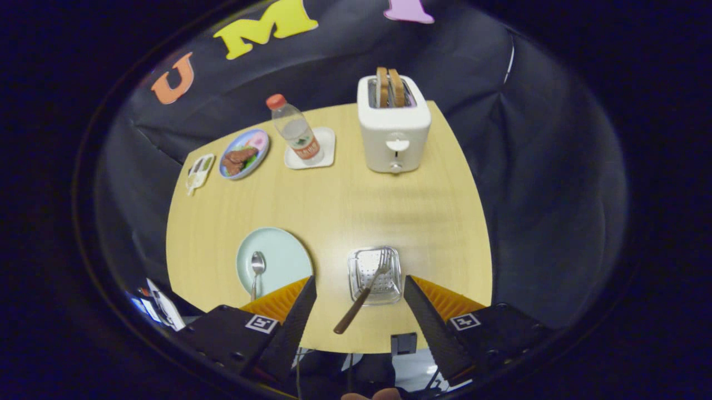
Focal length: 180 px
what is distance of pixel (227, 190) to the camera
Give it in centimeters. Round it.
It's about 43 cm away.
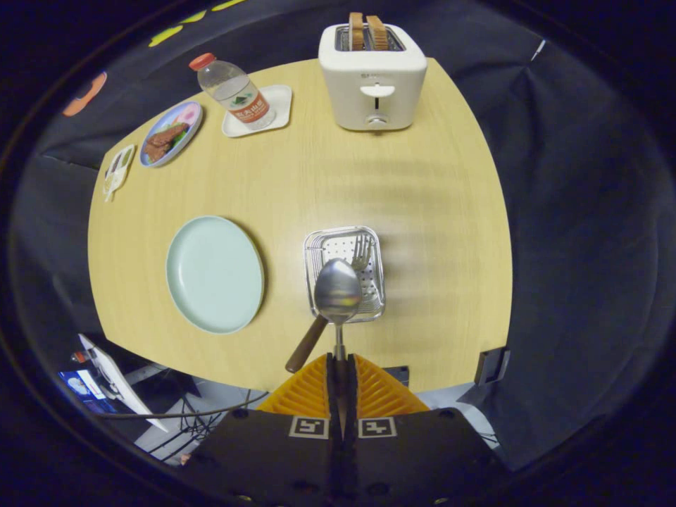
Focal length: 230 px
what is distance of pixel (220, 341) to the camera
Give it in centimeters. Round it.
It's about 33 cm away.
